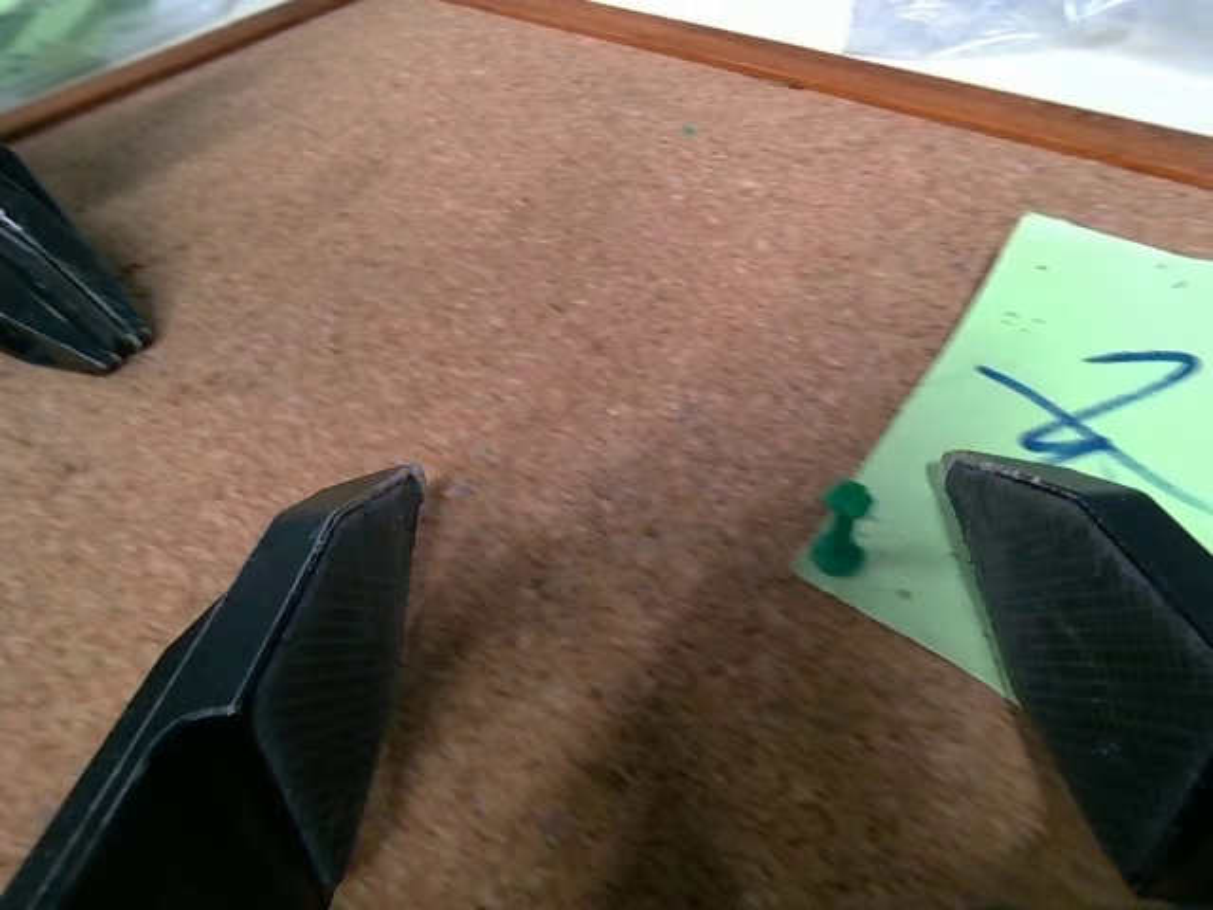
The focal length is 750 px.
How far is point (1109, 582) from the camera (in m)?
0.070
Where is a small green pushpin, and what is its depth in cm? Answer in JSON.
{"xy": [836, 529], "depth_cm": 10.3}
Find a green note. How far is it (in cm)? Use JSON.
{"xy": [1062, 436], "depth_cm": 11.2}
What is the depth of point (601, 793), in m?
0.086
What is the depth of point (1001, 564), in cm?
8.9
